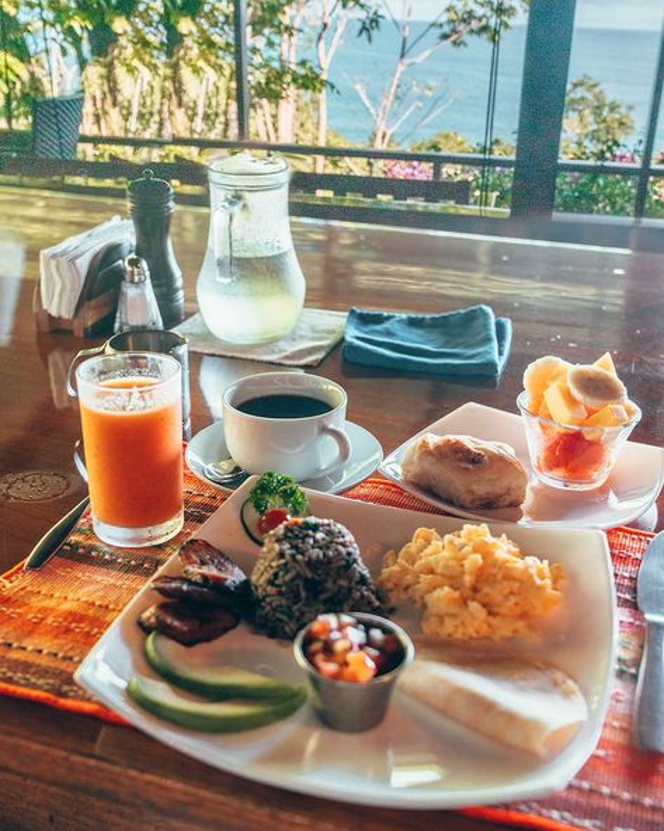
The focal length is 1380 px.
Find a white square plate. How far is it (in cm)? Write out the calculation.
Location: (409, 729)
Opposite edges: (89, 691), (611, 674)
Size in the image = sqrt((611 - 89)^2 + (691 - 674)^2) = 522 px
Actual size ≈ 27.8 cm
Depth = focal length * actual size / size in the image = 1380 * 27.8 / 522 = 73.5 cm
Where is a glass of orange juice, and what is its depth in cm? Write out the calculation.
Location: (132, 445)
Opposite edges: (127, 353), (139, 546)
Size in the image = sqrt((139 - 127)^2 + (546 - 353)^2) = 193 px
Actual size ≈ 13.0 cm
Depth = focal length * actual size / size in the image = 1380 * 13.0 / 193 = 93.0 cm
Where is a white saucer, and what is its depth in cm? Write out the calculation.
Location: (329, 483)
Opposite edges: (186, 452), (379, 462)
Size in the image = sqrt((379 - 186)^2 + (462 - 452)^2) = 193 px
Actual size ≈ 14.4 cm
Depth = focal length * actual size / size in the image = 1380 * 14.4 / 193 = 103.0 cm
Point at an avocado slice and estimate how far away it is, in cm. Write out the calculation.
Location: (209, 710)
Opposite edges: (129, 696), (298, 709)
Size in the image = sqrt((298 - 129)^2 + (709 - 696)^2) = 169 px
Actual size ≈ 9.0 cm
Depth = focal length * actual size / size in the image = 1380 * 9.0 / 169 = 73.5 cm
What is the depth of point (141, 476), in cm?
91.7
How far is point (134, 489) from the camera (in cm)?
91.8
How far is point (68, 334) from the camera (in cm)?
133.0
